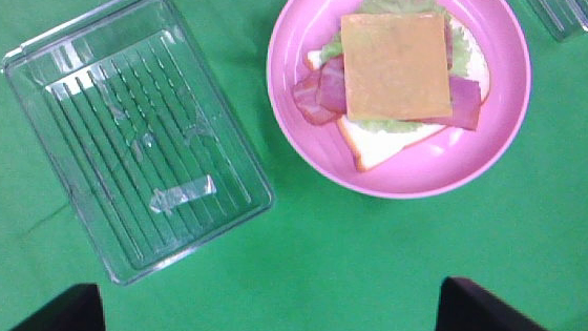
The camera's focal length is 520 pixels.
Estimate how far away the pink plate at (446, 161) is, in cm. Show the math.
Actual size ≈ 21.0 cm
Edges: (267, 75), (530, 75)
Apparent size = 530 - 267 = 263 px
Distance = focal length × actual size / apparent size = 520 × 21.0 / 263 = 41.5 cm
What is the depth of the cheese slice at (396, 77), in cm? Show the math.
Actual size ≈ 8.6 cm
Edges: (392, 14), (400, 117)
Apparent size = √((400 - 392)² + (117 - 14)²) = 103 px
Distance = focal length × actual size / apparent size = 520 × 8.6 / 103 = 43.4 cm
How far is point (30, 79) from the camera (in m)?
0.43
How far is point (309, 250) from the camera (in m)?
0.43
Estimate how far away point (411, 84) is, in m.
0.41
